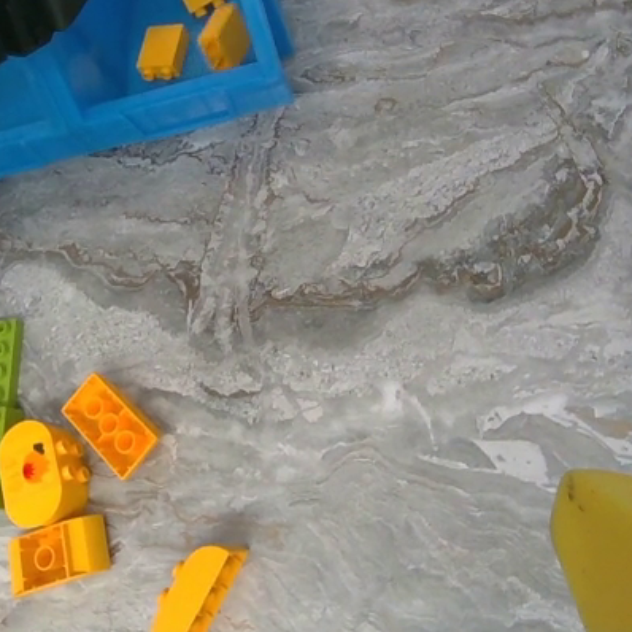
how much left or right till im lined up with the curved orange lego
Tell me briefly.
Maybe 2.7 centimetres to the left.
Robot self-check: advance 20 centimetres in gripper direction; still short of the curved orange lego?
No.
